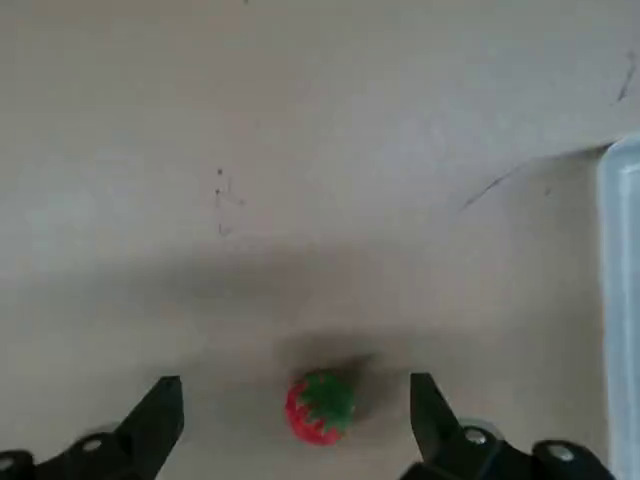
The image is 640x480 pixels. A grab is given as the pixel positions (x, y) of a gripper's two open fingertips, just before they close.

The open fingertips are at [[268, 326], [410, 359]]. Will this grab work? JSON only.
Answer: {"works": false, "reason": "misses"}

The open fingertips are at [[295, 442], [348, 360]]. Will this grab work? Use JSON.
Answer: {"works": true}

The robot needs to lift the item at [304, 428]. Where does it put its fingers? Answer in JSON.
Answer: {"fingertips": [[265, 391], [377, 410]]}

